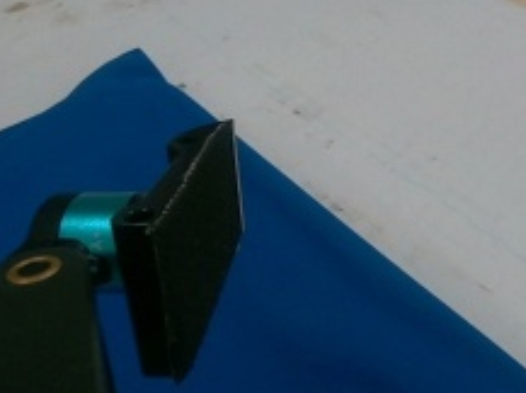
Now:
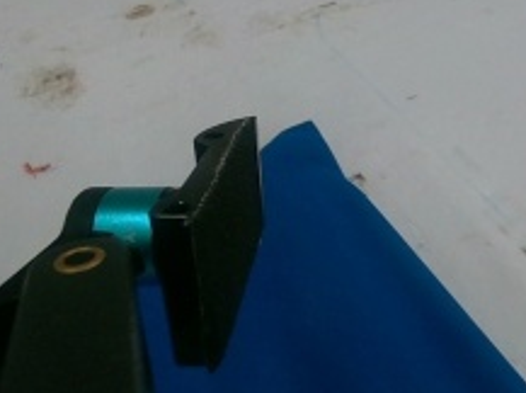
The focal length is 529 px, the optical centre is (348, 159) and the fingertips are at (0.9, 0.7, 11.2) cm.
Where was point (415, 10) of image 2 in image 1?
out of view
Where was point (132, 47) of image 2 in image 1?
[11, 29]
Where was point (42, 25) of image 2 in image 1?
out of view
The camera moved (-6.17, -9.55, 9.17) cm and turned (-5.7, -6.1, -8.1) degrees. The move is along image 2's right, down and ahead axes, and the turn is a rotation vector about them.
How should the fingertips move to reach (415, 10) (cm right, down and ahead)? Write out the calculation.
Same point in image 1: out of view, so can't triangulate
Depth: about 31.0 cm
Right of the camera = (x - centre x) * depth / focal length = (415 - 348) * 31.0 / 529 = 3.9 cm
Down from the camera = (y - centre y) * depth / focal length = (10 - 159) * 31.0 / 529 = -8.7 cm
From the fingertips = (right, down, depth) - fingertips = (3.9, -8.7, 31.0) - (0.9, 0.7, 11.2) = (3.0, -9.4, 19.8) cm
Between the fingers? no
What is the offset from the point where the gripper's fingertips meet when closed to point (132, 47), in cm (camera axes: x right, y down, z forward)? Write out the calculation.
Same point in image 1: (11, 29)
Lens distortion: small
Corrected for the turn = (11, 29) rotated by (5.7, 6.1, 8.1) degrees = (100, -61)
Disparity in y = -61 - 47 = -108 px
Pixels from centre = -61 - 159 = -220 px
Depth = (focal length * move down - pixels from centre * move ahead) / disparity = (529 * (-9.55) - (-220) * 9.17) / (-108) = (-5051.95 - (-2017.4)) / (-108) = -3034.55 / (-108) = 28.1 cm
Right of the camera = (x - centre x) * depth / focal length = (132 - 348) * 28.1 / 529 = -11.5 cm
Down from the camera = (y - centre y) * depth / focal length = (47 - 159) * 28.1 / 529 = -5.9 cm
From the fingertips = (right, down, depth) - fingertips = (-11.5, -5.9, 28.1) - (0.9, 0.7, 11.2) = (-12.4, -6.6, 16.9) cm
Between the fingers? no
